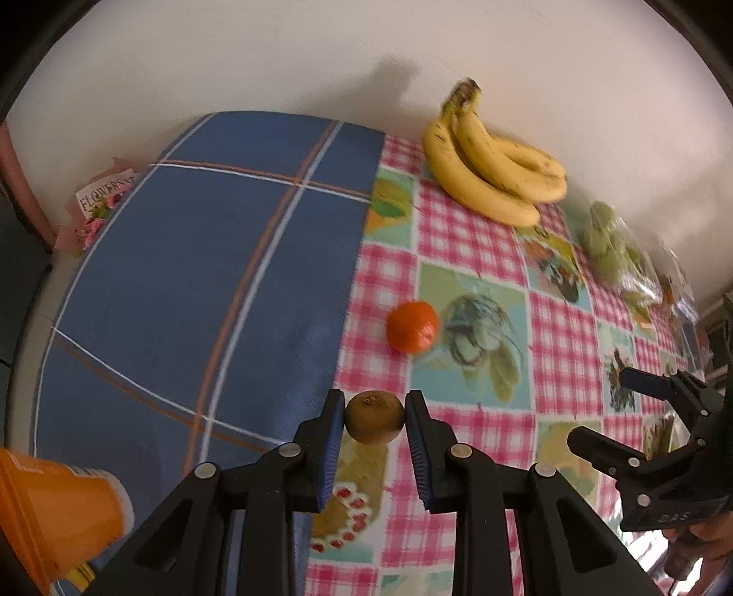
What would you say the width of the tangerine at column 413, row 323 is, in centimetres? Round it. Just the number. 4
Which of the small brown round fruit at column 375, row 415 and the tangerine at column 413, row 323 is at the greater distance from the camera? tangerine
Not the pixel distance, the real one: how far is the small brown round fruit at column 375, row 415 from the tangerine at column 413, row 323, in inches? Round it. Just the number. 3
